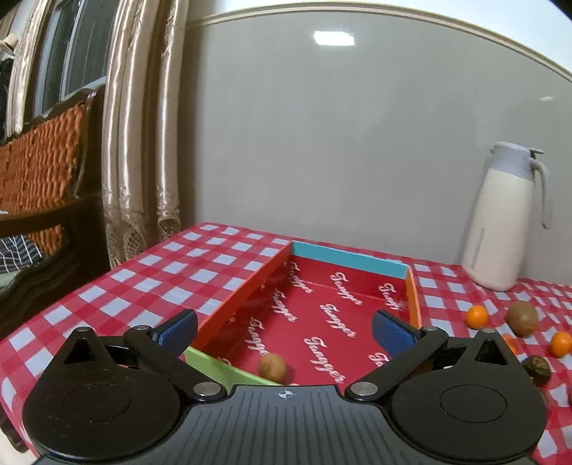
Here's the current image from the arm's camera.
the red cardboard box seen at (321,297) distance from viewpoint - 336 millimeters
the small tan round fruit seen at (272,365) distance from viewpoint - 194 millimeters
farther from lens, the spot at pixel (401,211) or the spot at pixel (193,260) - The spot at pixel (401,211)
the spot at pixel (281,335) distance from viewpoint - 262 millimeters
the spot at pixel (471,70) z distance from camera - 356 millimeters
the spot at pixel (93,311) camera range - 250 millimeters
